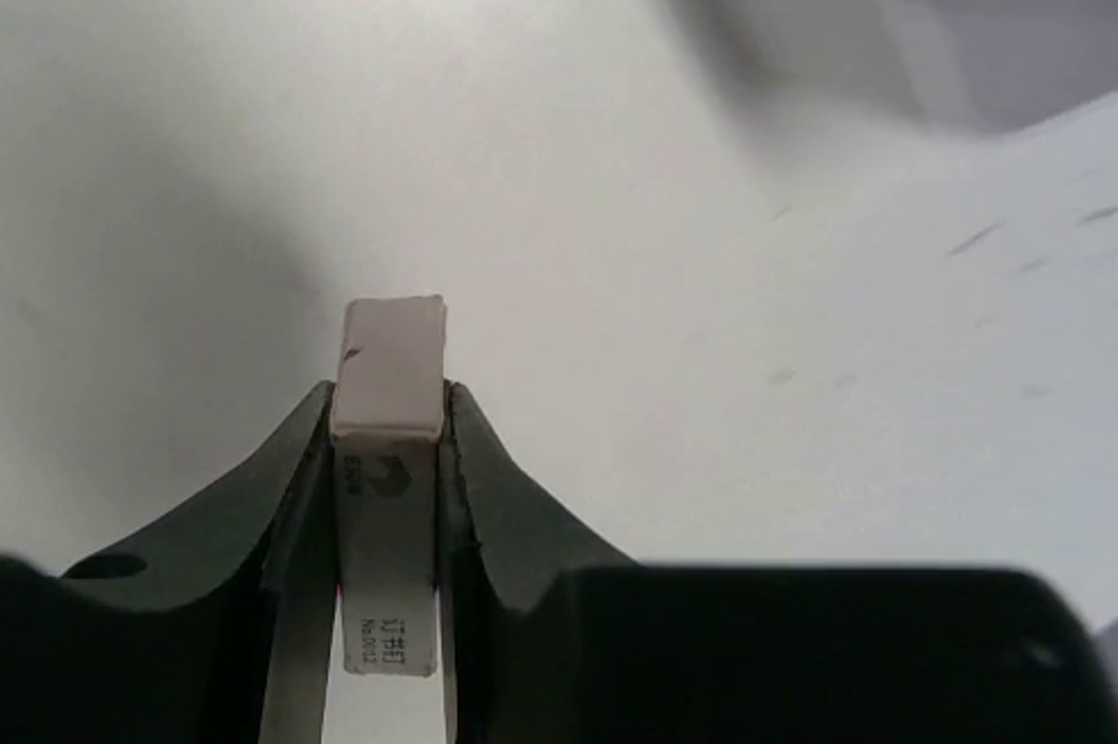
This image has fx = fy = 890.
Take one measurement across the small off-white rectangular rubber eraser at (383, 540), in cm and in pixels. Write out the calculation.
Actual size ≈ 5.9 cm
Edge pixels: (380, 671), (390, 301)
Apparent size = √((390 - 380)² + (671 - 301)²) = 370 px
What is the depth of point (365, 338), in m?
0.142
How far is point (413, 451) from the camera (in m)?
0.117
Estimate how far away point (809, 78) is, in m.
0.198
